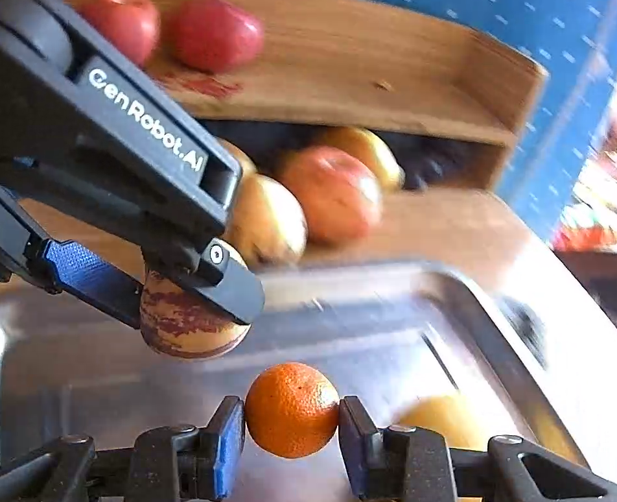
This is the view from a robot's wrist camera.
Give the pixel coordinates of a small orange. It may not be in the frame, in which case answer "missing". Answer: (293, 410)
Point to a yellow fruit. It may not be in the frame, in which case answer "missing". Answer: (448, 419)
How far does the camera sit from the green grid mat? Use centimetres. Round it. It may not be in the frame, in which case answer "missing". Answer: missing
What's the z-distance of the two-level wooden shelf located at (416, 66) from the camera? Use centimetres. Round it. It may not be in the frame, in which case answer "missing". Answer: ~46 cm
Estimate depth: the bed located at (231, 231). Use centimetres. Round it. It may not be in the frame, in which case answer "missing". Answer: missing
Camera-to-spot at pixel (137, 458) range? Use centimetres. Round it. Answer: ~8 cm
